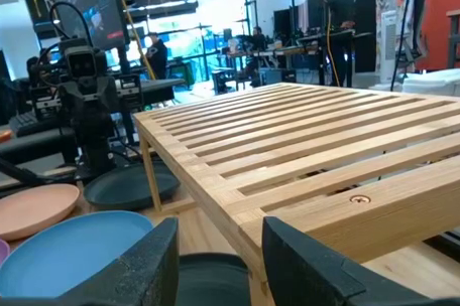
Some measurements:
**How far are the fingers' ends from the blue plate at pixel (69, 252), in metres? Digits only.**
0.411

